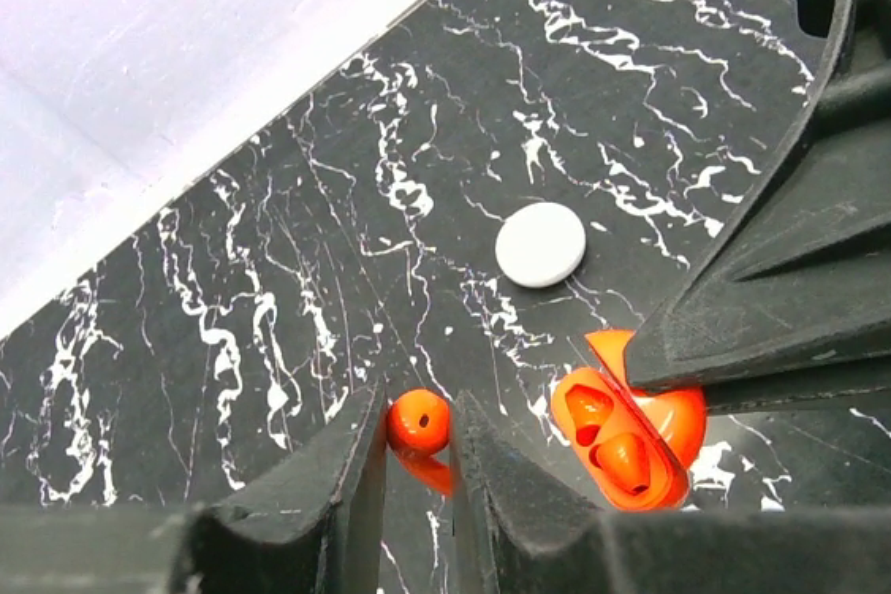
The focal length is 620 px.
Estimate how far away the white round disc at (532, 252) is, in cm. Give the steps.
True size ≈ 5.0 cm
Endpoints: (508, 277), (573, 212)
Size in the image = √((573 - 508)² + (277 - 212)²) = 92 px
Depth = focal length × true size / size in the image = 620 × 5.0 / 92 = 33.7 cm
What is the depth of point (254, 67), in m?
0.528
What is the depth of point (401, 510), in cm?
32.4
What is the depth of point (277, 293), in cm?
43.8
